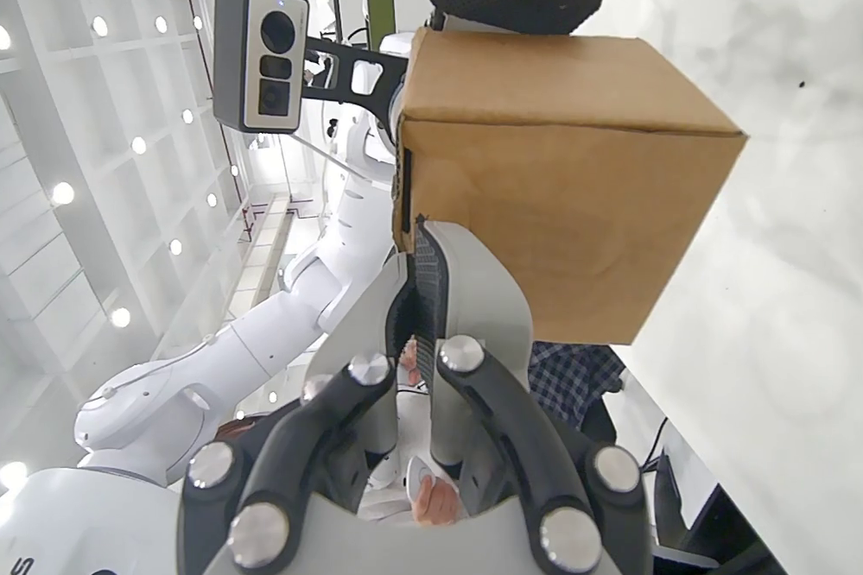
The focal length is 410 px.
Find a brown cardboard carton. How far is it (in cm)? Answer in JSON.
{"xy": [580, 156], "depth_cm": 11.3}
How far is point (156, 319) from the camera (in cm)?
480.7
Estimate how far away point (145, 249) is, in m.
4.73
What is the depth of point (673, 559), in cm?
54.8
